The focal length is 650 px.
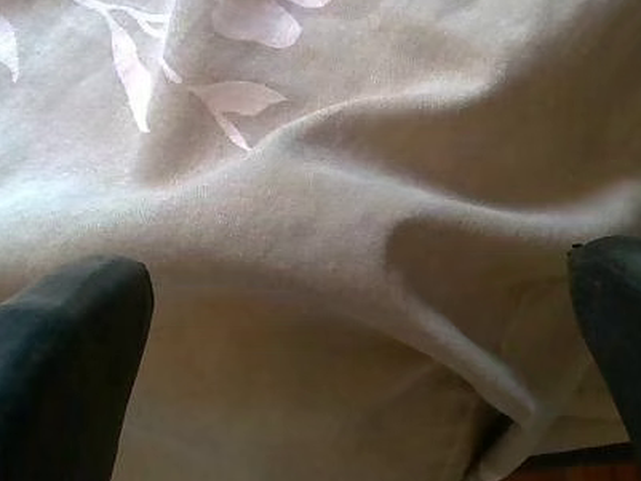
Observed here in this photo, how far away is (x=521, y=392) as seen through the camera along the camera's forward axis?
0.438ft

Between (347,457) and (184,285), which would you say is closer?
(184,285)

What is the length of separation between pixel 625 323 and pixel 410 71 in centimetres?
7.0

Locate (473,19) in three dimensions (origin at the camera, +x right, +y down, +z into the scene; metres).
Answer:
(0.032, -0.047, 0.132)

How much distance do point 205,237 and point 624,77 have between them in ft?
0.332

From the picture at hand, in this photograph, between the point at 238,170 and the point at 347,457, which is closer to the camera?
the point at 238,170

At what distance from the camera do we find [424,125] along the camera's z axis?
12.5 centimetres

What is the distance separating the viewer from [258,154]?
120mm

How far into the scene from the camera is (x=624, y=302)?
0.271ft

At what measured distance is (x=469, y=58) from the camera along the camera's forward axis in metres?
0.129

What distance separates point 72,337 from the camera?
2.89 inches

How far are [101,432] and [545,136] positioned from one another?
10.2 centimetres

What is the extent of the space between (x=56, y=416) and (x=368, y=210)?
0.204 feet

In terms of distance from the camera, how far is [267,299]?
0.123 meters

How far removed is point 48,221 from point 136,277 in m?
0.049

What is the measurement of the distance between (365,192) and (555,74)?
5.3 centimetres

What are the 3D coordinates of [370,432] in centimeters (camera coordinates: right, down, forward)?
(1.1, 4.4, 14.7)

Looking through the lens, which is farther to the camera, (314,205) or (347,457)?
(347,457)

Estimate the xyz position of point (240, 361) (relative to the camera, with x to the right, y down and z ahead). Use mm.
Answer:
(-17, 25, 134)

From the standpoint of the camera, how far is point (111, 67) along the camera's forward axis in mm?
143

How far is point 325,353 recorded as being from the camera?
5.29 inches
